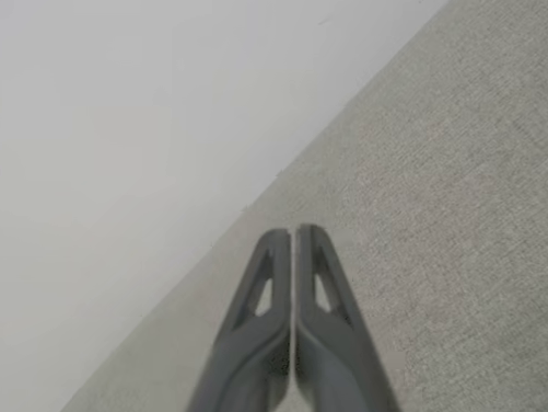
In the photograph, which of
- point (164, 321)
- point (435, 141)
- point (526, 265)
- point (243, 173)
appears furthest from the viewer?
point (243, 173)

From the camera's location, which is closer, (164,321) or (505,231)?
(505,231)

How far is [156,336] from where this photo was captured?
486 mm

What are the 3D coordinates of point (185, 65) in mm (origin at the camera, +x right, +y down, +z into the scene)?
(-100, -158, 595)

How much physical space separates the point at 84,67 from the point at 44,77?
0.153 feet

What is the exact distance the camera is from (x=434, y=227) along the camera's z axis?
0.266 meters

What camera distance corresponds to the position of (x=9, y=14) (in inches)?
21.44

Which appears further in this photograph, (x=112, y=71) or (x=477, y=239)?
(x=112, y=71)

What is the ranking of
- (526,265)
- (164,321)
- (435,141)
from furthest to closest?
1. (164,321)
2. (435,141)
3. (526,265)

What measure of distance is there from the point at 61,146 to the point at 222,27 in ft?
0.784

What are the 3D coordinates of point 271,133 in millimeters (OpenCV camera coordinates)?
(-3, -88, 646)

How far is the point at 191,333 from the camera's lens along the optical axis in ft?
1.387

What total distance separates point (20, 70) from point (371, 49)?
0.388 m

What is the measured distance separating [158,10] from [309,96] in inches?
7.62

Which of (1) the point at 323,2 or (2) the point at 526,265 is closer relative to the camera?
(2) the point at 526,265

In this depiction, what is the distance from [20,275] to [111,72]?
0.326 m

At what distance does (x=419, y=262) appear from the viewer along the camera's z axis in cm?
26.2

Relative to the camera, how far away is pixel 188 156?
0.659 meters

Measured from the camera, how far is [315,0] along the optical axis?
1.850ft

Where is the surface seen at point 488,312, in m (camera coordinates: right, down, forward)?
(0.085, 0.042, 0.220)

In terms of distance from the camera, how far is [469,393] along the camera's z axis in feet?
0.692

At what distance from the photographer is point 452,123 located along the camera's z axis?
0.296m

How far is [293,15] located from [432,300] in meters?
0.413
